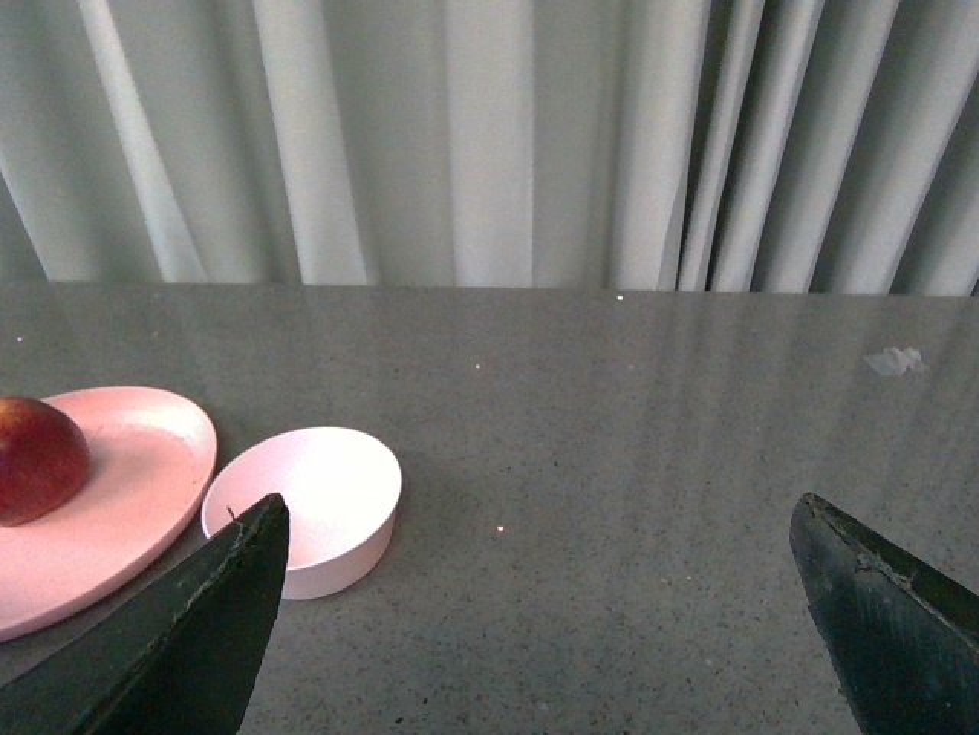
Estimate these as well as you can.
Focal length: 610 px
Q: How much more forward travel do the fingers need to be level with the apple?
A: 24.5 cm
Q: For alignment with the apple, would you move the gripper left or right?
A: Left
